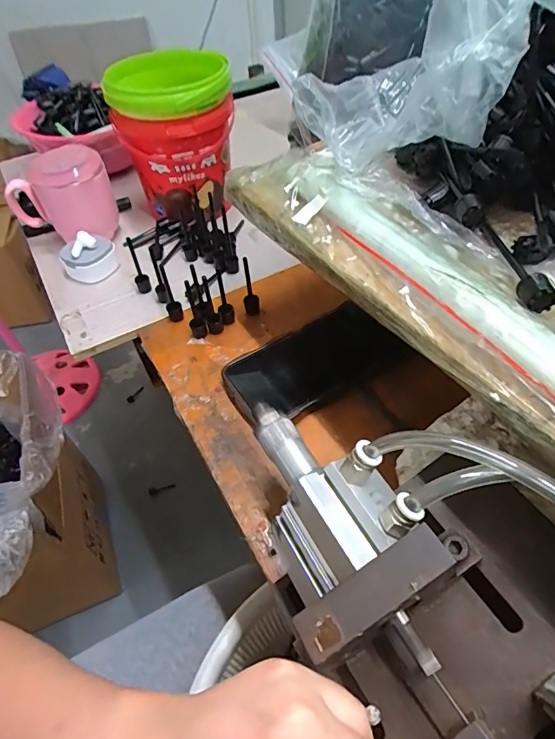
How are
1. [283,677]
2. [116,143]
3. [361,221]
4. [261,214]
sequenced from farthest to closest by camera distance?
[116,143] → [261,214] → [361,221] → [283,677]

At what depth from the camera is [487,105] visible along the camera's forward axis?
0.774 ft

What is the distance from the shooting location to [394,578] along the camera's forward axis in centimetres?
18.4

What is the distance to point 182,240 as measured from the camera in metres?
0.519

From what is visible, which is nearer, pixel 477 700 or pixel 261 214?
pixel 477 700

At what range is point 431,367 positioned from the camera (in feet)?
1.254

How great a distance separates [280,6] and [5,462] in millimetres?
1599

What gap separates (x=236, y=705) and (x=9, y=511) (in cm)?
56.1

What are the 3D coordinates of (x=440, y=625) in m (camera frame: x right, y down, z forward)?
(0.083, 0.130, 0.228)

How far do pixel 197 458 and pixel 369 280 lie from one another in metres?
0.955

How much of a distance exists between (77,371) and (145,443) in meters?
0.355

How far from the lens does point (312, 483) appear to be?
0.224m

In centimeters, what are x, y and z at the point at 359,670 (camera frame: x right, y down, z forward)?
(4.2, 15.4, 23.0)

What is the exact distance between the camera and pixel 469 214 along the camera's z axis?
251 mm

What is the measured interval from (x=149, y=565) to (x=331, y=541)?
933 mm

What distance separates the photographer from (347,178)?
28.8 centimetres

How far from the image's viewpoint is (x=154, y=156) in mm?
473

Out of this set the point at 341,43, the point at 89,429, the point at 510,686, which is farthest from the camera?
the point at 89,429

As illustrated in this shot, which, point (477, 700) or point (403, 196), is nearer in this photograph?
point (477, 700)

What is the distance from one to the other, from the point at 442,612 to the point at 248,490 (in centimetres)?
14.6

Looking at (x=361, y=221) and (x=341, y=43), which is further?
(x=341, y=43)

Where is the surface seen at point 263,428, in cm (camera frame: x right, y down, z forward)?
(-0.9, 3.6, 27.2)

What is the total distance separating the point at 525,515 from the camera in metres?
0.273
